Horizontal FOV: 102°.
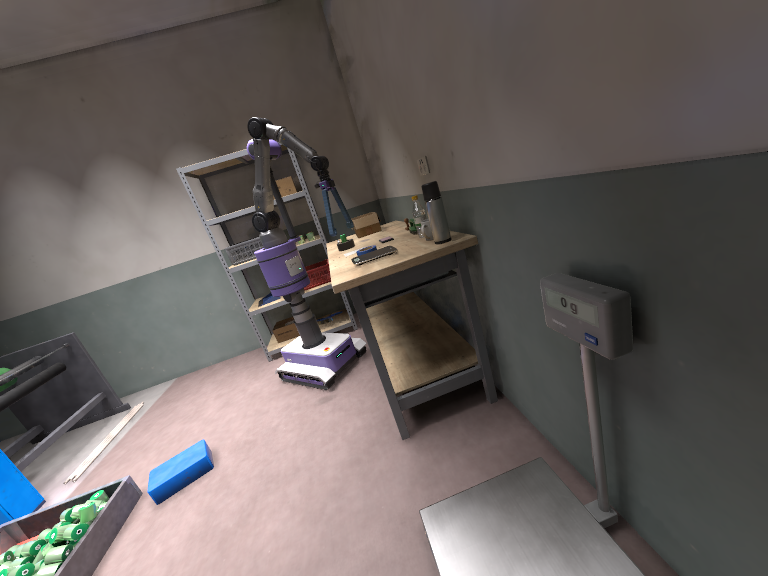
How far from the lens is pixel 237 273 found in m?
3.114

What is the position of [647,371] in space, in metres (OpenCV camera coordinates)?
(0.613, 0.194, 0.718)

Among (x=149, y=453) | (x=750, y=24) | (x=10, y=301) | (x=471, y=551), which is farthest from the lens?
(x=10, y=301)

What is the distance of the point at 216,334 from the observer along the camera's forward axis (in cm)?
322.6

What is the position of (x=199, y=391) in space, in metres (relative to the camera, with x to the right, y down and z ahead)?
(-1.674, 0.939, 2.798)

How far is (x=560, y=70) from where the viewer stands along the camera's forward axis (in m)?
0.672

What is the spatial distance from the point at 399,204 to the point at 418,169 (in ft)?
2.263

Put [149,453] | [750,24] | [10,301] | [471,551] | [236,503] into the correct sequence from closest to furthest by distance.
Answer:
[750,24] < [471,551] < [236,503] < [149,453] < [10,301]

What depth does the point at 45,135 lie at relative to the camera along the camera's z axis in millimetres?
2552

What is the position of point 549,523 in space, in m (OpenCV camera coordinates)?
(0.526, 0.748, 0.980)

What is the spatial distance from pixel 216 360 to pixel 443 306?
2.547 m

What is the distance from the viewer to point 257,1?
255.3 centimetres

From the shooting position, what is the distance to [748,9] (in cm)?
38.8

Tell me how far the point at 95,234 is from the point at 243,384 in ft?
6.326

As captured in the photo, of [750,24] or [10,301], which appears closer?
[750,24]

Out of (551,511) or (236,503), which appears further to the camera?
(236,503)

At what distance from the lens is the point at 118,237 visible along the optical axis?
2.837 meters

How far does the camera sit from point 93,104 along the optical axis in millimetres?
2562

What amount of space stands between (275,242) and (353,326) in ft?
4.005

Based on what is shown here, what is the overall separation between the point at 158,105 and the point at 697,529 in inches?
154.71

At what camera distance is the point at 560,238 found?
84.3cm

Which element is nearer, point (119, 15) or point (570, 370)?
point (570, 370)

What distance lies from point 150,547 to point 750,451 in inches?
84.70
